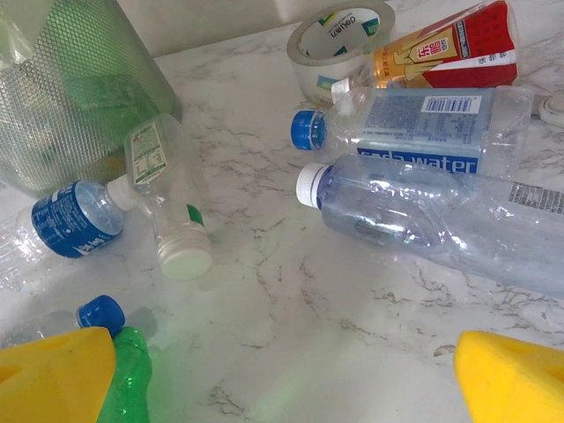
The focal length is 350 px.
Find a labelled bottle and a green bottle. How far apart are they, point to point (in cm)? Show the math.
Labelled bottle: pixel (494, 228), depth ≈ 17.0 cm
Green bottle: pixel (124, 405), depth ≈ 20.0 cm
Gap in the image plane ≈ 22.2 cm
Depth gap = 20.0 - 17.0 = 3.0 cm
Total distance = sqrt(gap in the image plane^2 + depth gap^2) = sqrt(22.2^2 + 3.0^2) = 22.4 cm
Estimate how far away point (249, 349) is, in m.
0.233
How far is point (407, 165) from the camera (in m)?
0.212
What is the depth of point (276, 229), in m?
0.281
